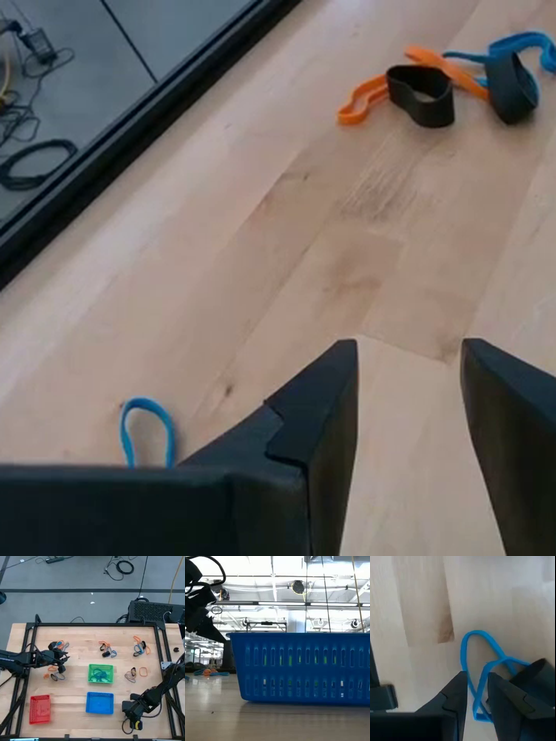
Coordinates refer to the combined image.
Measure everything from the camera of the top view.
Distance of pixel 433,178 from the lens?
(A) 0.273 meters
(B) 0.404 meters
(A)

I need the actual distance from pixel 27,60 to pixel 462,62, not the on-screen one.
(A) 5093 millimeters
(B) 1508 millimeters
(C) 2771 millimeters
(C)

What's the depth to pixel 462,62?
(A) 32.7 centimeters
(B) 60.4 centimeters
(A)

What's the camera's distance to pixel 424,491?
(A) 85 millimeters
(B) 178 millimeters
(B)

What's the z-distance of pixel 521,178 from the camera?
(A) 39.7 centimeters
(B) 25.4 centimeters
(B)

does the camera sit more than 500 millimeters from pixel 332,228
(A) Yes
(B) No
(B)

